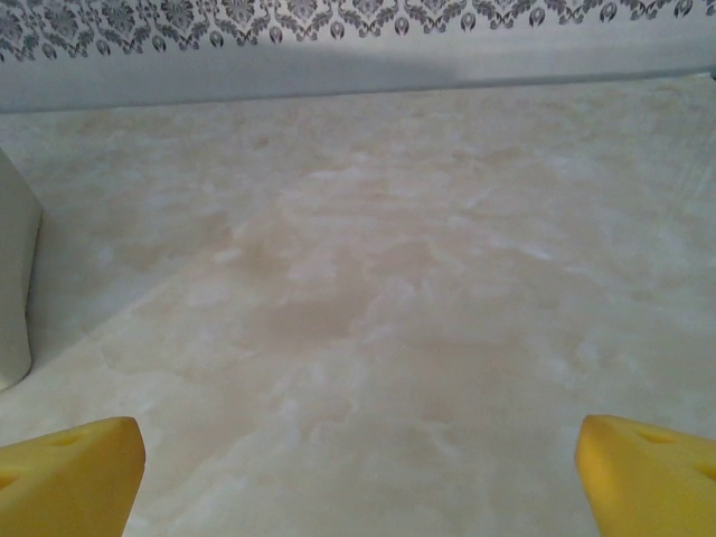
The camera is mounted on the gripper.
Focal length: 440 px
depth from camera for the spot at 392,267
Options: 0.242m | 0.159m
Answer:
0.242m
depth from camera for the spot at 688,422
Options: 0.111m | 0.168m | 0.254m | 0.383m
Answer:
0.168m
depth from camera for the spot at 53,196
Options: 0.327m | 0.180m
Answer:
0.327m
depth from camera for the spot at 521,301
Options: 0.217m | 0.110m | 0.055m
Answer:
0.217m
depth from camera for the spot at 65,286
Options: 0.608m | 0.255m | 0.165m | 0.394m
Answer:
0.255m
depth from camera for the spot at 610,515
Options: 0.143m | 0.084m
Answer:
0.084m
